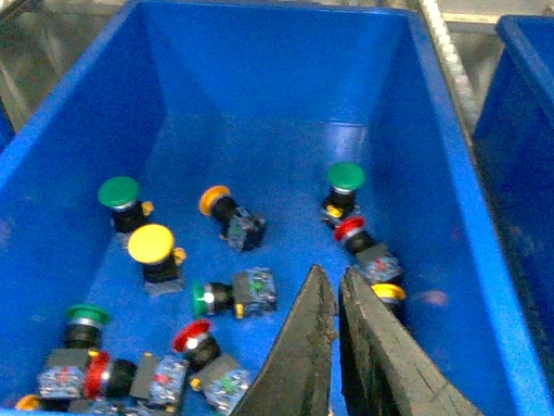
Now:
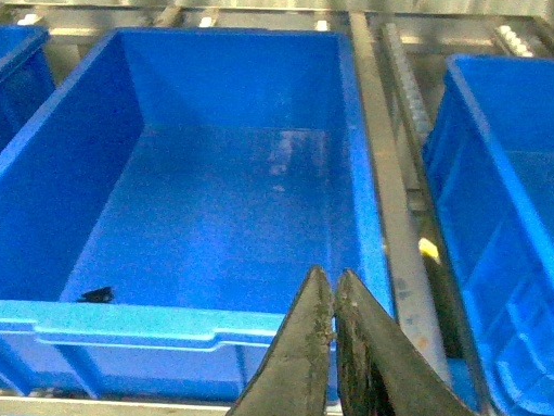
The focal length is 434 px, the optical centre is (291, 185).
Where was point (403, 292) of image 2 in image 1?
hidden
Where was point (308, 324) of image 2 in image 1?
on the gripper
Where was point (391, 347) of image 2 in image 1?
on the gripper
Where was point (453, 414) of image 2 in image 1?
on the gripper
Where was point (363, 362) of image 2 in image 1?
on the gripper
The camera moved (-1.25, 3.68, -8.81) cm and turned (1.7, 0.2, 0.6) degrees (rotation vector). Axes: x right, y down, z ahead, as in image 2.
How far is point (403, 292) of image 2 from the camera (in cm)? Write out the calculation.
Same point in image 1: hidden, so can't triangulate
Depth by eye ≈ 44.6 cm
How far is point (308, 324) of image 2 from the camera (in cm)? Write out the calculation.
Same point in image 1: it moves with the camera, so can't triangulate
Depth by eye ≈ 7.8 cm
